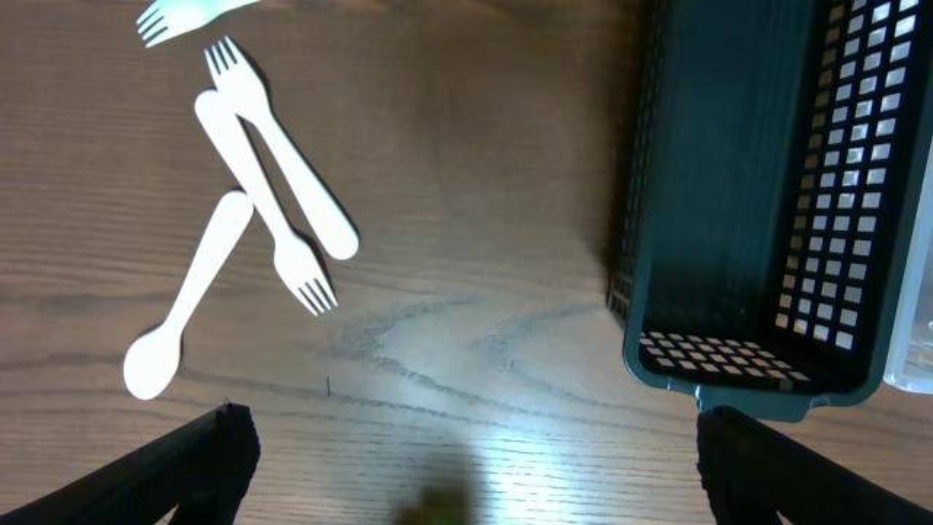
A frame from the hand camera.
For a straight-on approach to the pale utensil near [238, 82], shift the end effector 149 millimeters left and 43 millimeters up.
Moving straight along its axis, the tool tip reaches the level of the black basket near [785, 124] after 239 millimeters.
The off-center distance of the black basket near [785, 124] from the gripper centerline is 202 millimeters right.
